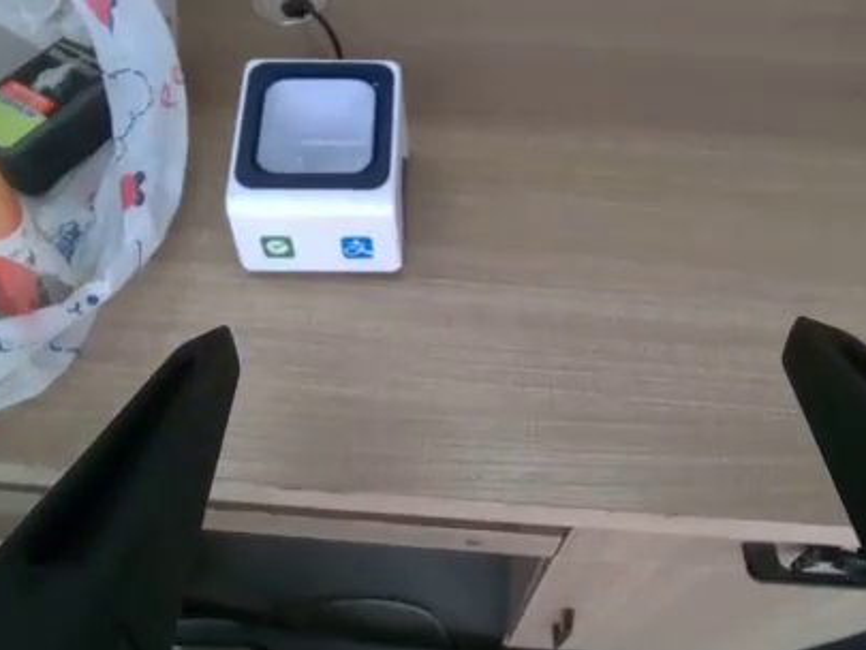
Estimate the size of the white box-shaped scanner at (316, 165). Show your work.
Physical size ≈ 12.4 cm
Edges: (315, 269), (319, 60)
Apparent size = √((319 - 315)² + (269 - 60)²) = 209 px
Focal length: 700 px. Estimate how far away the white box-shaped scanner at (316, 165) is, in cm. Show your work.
Distance from the camera = focal length × physical size / apparent size = 700 × 12.4 / 209 = 41.5 cm
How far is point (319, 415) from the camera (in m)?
0.382
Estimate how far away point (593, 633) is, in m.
0.739
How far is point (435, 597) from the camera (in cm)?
104.3
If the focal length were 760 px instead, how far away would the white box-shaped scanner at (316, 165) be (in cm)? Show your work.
Distance from the camera = focal length × physical size / apparent size = 760 × 12.4 / 209 = 45.1 cm
